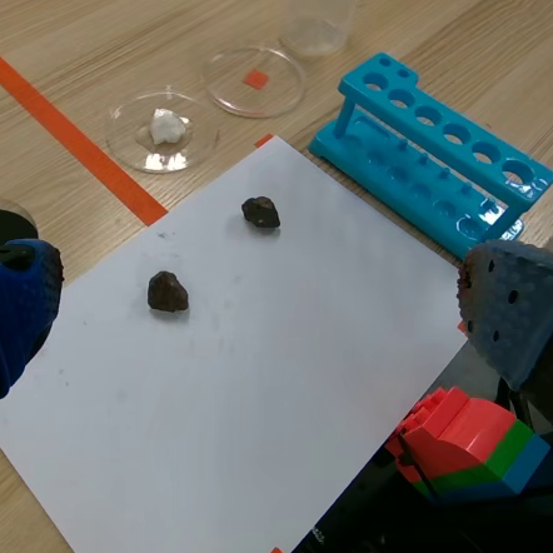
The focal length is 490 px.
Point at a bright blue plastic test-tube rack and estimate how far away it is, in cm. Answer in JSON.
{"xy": [380, 158], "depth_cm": 38.2}
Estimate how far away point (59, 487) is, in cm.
26.6
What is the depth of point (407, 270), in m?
0.346
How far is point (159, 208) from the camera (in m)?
0.365
